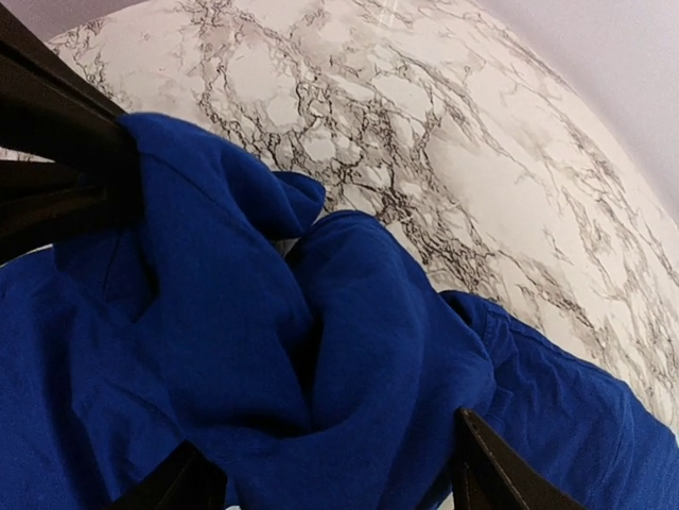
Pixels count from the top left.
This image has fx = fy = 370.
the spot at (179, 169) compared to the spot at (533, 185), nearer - The spot at (179, 169)
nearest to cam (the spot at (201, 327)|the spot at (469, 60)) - The spot at (201, 327)
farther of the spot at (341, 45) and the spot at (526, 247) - The spot at (341, 45)
